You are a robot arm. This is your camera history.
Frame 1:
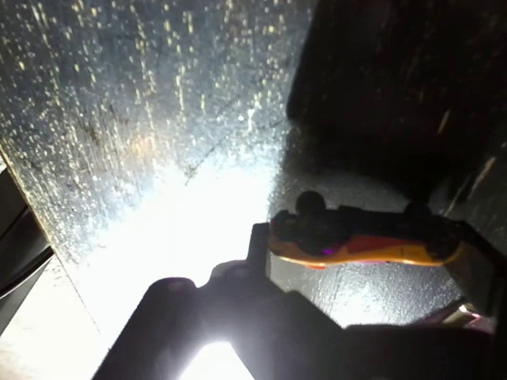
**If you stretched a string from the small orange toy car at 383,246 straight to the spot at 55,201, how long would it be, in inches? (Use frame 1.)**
The distance is about 6.0 in.

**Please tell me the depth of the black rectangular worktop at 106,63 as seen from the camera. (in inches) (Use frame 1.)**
Maybe 5.4 in.

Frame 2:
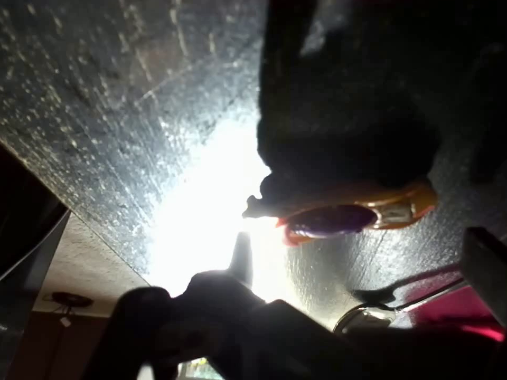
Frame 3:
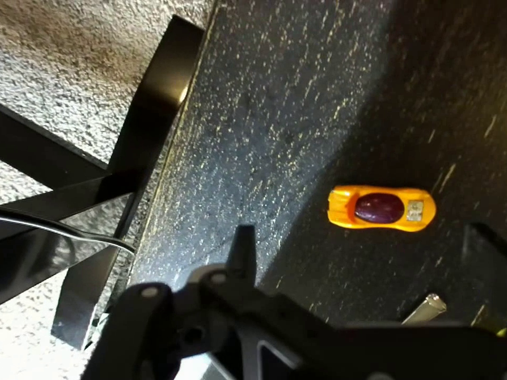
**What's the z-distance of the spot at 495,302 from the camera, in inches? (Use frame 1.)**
Somewhere near 4.8 in.

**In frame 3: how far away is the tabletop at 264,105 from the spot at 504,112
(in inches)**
Straight line: 6.4 in.

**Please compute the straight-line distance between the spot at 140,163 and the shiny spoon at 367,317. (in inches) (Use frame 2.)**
~9.0 in

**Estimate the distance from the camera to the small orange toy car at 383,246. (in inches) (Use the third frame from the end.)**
5.3 in from the camera.

